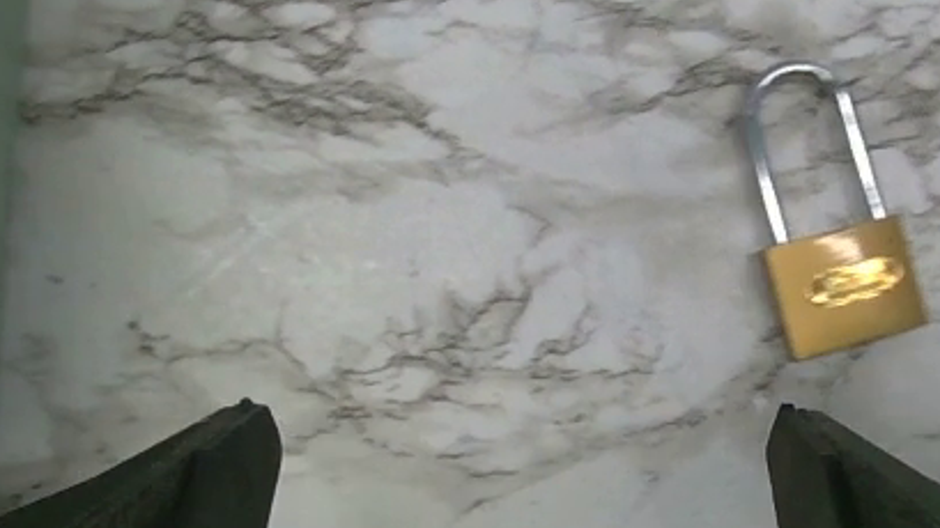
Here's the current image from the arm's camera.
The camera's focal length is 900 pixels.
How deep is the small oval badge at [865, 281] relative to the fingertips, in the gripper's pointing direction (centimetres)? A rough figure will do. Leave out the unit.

15

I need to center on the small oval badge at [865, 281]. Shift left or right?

right

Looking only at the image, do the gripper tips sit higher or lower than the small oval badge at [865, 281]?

lower

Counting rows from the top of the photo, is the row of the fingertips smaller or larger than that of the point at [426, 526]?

smaller

